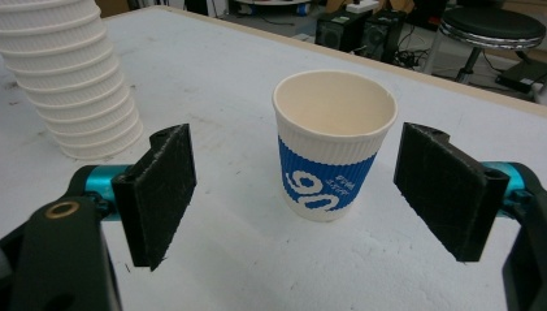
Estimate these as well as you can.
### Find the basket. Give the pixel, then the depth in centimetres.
I can't spot any basket.

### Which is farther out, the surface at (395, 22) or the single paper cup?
The surface at (395, 22), I'd say.

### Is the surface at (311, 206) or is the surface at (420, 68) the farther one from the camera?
Looks like the surface at (420, 68).

